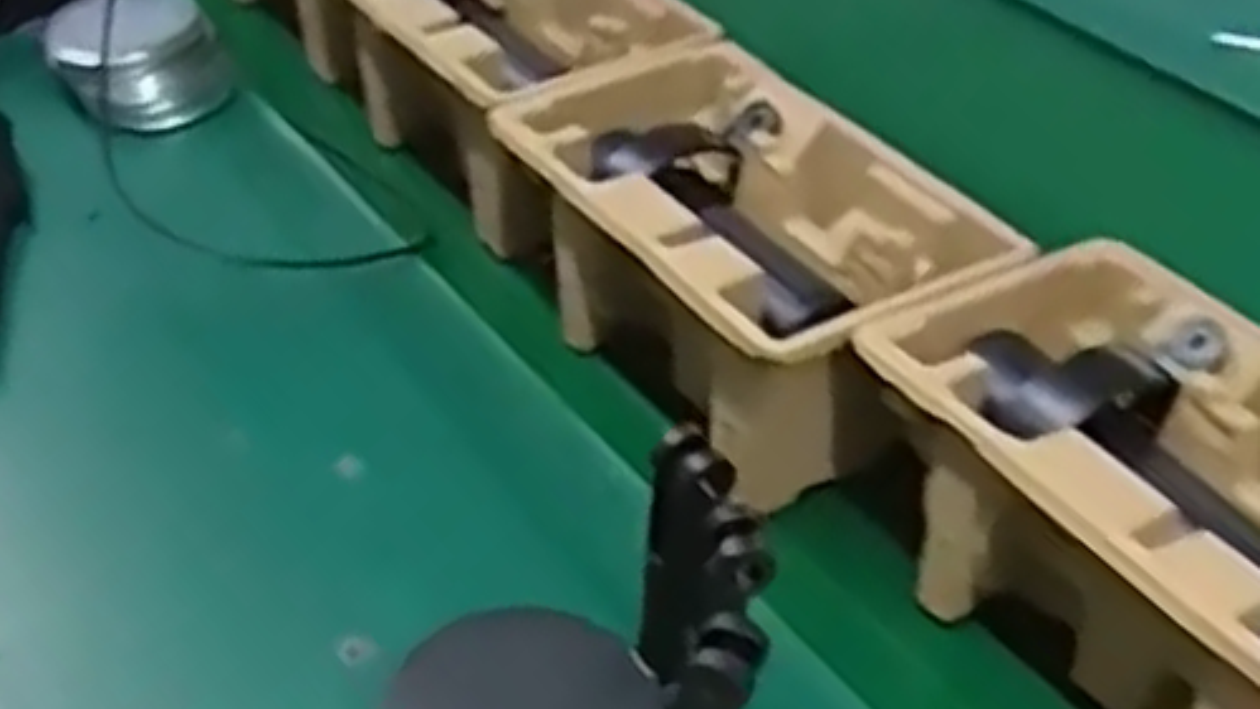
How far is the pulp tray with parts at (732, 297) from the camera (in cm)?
71.6
